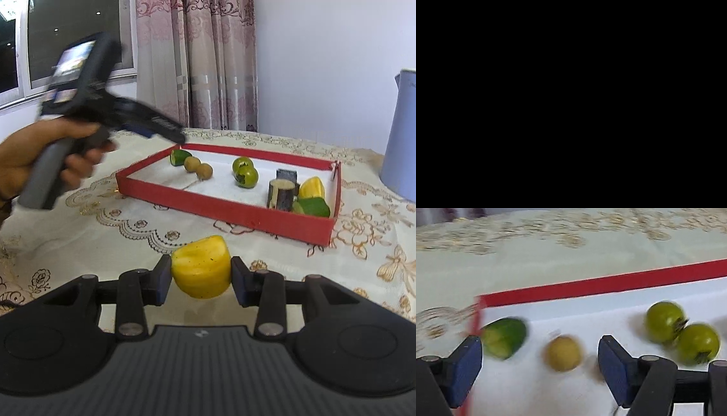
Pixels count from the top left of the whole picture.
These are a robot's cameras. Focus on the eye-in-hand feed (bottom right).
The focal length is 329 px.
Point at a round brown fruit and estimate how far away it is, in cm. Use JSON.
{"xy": [563, 352], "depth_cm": 23.7}
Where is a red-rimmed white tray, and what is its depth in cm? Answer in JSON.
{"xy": [631, 279], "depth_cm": 30.2}
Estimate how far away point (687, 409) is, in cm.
19.4
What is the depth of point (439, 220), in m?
0.921
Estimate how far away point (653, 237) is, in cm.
42.9
